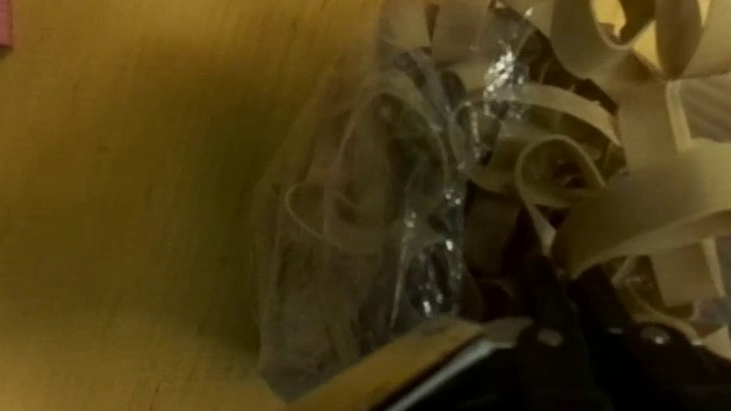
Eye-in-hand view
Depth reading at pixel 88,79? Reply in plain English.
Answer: Around 36 centimeters.
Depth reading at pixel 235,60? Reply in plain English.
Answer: Around 34 centimeters.
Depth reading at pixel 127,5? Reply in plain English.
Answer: Around 34 centimeters.
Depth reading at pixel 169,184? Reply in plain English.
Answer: Around 36 centimeters.
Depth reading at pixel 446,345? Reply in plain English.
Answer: Around 12 centimeters.
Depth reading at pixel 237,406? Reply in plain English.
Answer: Around 39 centimeters.
